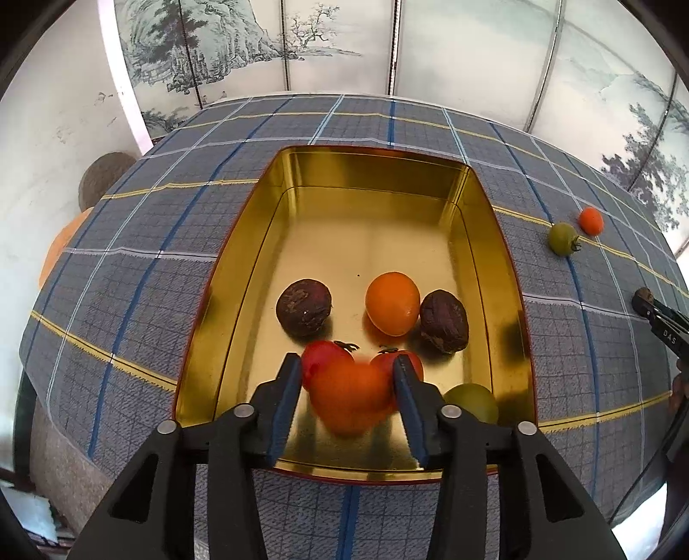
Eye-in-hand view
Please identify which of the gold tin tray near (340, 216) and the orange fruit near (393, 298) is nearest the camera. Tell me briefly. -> The orange fruit, by the look of it.
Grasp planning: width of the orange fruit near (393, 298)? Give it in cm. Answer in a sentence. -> My estimate is 3.3 cm.
